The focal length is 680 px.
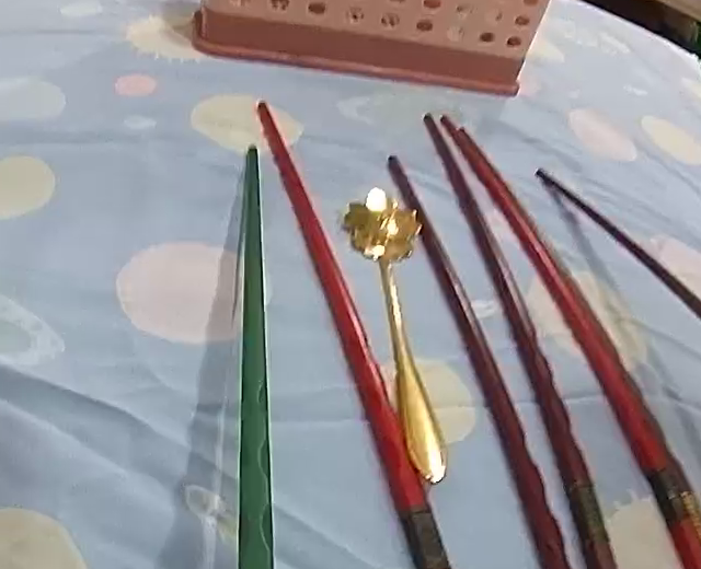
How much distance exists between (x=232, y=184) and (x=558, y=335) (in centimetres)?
13.6

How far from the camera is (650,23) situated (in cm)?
89.4

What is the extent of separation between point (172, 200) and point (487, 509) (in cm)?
15.4

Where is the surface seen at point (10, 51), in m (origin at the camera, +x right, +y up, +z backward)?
(-0.168, 0.131, -0.307)

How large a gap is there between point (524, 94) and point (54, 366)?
315 millimetres

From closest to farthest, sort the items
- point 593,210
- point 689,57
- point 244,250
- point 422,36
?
point 244,250 < point 593,210 < point 422,36 < point 689,57

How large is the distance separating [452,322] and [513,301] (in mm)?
30

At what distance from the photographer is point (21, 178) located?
23.6cm

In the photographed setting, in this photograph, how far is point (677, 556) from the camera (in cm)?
19.1

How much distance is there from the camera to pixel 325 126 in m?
0.305

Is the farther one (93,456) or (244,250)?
(244,250)

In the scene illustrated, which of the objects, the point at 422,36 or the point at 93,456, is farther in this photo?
the point at 422,36

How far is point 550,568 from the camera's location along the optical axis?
0.573 ft

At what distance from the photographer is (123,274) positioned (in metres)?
0.213

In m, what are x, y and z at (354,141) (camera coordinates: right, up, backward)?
(0.003, 0.065, -0.302)

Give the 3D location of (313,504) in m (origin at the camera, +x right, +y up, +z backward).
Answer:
(-0.009, -0.058, -0.171)

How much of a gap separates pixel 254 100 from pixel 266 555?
0.234 metres

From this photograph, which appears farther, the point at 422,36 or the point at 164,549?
the point at 422,36

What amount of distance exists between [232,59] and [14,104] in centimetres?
11.3

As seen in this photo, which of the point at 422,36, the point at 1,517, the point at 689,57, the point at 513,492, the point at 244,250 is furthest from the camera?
the point at 689,57

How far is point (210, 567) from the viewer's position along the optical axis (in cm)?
15.2

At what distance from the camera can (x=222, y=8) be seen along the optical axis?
32.4cm

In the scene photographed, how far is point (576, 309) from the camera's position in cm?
25.6
